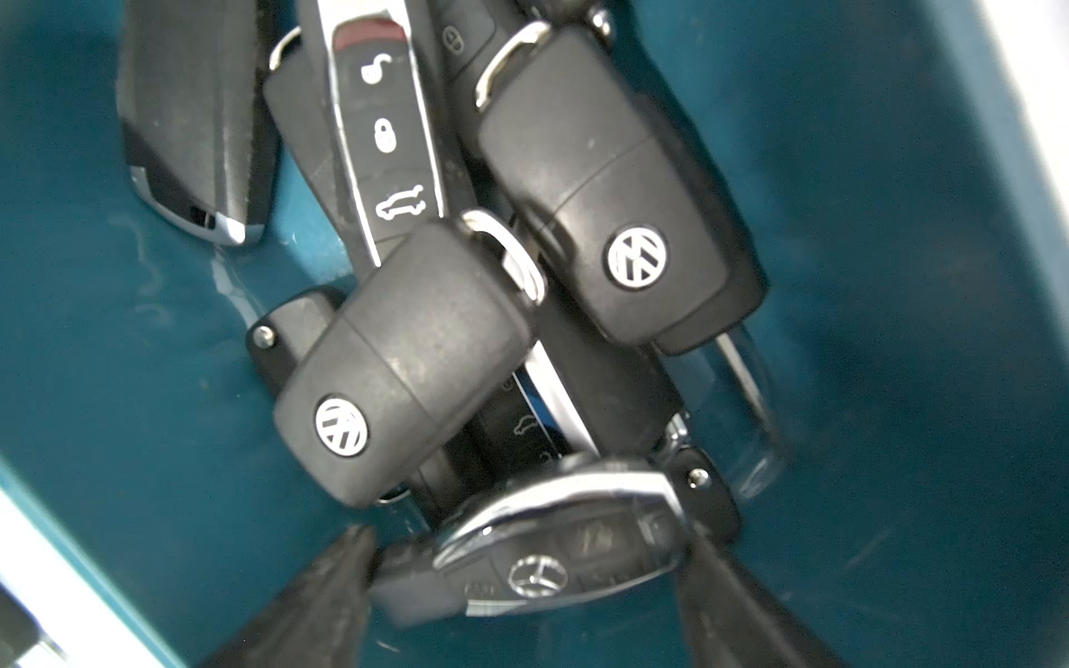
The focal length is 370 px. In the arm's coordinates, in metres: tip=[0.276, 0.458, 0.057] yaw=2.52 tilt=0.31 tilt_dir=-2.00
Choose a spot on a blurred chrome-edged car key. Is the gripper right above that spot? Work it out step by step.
Blurred chrome-edged car key: pixel (537, 572)
Where the gripper would land: (523, 547)
Offset right in the image ≈ 0.004 m
Offset up in the image ≈ 0.005 m, after correcting for the viewing angle (in raw pixels, the point is below the landing spot)
Image right, in the arm's axes = (cos(yaw), sin(yaw)) = (cos(2.52), sin(2.52)) = (-0.813, 0.582)
Image up, in the arm's axes = (-sin(yaw), cos(yaw)) = (-0.582, -0.813)
Move = offset right * image right + offset up * image up = 0.004 * (-0.813, 0.582) + 0.005 * (-0.582, -0.813) = (-0.006, -0.002) m
Goal = tip + move = (0.276, 0.458) + (-0.006, -0.002) = (0.270, 0.456) m
Length of the move = sqrt((-0.006)^2 + (-0.002)^2) = 0.006 m
Lined up (within 0.02 m)? 0.006 < 0.02, so yes
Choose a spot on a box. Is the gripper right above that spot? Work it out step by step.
Box: pixel (867, 232)
Where the gripper would land: (523, 547)
Offset right in the image ≈ 0.073 m
Offset up in the image ≈ 0.073 m
Image right, in the arm's axes = (cos(yaw), sin(yaw)) = (cos(2.52), sin(2.52)) = (-0.813, 0.582)
Image up, in the arm's axes = (-sin(yaw), cos(yaw)) = (-0.582, -0.813)
Move = offset right * image right + offset up * image up = 0.073 * (-0.813, 0.582) + 0.073 * (-0.582, -0.813) = (-0.102, -0.017) m
Goal = tip + move = (0.276, 0.458) + (-0.102, -0.017) = (0.174, 0.441) m
Length of the move = sqrt((-0.102)^2 + (-0.017)^2) = 0.103 m
Lined up (within 0.02 m)? 0.103 >= 0.02, so no
